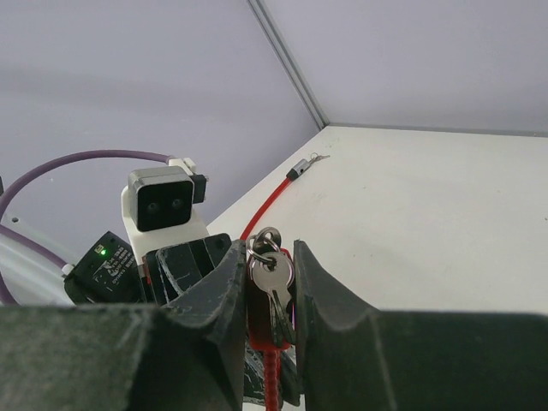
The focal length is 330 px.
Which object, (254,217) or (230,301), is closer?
(230,301)

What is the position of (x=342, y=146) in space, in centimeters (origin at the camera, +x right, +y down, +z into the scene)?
(15.9, -14.6, 79.6)

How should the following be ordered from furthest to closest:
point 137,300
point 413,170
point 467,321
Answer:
1. point 413,170
2. point 137,300
3. point 467,321

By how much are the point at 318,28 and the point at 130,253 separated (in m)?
0.672

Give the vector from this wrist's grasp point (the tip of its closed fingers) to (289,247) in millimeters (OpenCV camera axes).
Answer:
(27, 52, 450)

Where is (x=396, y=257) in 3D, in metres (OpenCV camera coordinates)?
(0.165, 0.067, 0.451)

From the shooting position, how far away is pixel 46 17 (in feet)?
2.243

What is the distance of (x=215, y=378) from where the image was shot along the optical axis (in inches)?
2.49

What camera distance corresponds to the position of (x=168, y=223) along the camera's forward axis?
0.250m

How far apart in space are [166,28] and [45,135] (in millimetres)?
368

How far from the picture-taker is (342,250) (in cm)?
51.8

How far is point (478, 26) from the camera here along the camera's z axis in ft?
1.549

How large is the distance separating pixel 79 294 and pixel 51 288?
82 millimetres

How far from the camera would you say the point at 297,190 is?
74.8 centimetres

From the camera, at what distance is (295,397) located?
0.169m

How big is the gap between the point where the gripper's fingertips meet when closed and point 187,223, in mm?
131

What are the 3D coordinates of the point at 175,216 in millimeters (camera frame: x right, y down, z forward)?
(-76, 6, 251)

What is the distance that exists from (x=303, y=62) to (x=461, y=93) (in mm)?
441

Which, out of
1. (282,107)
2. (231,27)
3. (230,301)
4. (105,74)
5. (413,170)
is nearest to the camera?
(230,301)

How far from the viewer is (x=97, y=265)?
0.897ft

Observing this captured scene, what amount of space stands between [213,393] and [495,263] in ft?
1.303

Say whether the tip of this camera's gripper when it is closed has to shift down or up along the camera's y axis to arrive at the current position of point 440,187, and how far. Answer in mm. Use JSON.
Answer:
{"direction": "up", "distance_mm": 50}

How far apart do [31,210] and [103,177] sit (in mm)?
169

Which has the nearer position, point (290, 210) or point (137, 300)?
point (137, 300)

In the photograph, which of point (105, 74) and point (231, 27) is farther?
point (231, 27)

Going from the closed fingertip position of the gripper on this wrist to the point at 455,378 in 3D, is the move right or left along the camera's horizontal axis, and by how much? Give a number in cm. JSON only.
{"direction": "right", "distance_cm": 1.8}

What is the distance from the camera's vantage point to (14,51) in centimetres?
67.5
